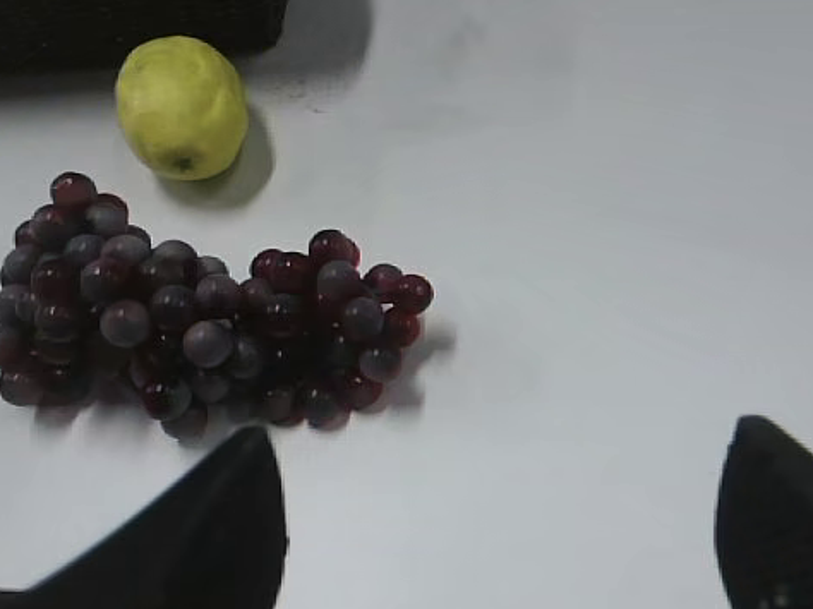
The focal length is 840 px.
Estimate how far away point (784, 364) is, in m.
0.401
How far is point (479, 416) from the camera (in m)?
0.398
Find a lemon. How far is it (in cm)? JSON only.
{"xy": [184, 115], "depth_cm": 41.3}
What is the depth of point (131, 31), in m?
0.480
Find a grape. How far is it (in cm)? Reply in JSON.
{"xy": [126, 323], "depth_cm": 34.2}
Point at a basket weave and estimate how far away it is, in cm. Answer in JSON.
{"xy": [47, 0], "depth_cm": 45.4}
